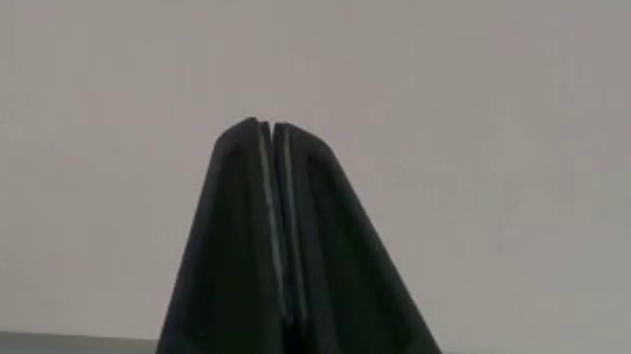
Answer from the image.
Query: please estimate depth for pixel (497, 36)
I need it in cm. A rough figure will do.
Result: approx. 48 centimeters
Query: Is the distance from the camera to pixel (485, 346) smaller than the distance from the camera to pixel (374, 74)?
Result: yes
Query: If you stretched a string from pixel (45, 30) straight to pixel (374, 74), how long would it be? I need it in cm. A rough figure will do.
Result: approx. 21 centimeters
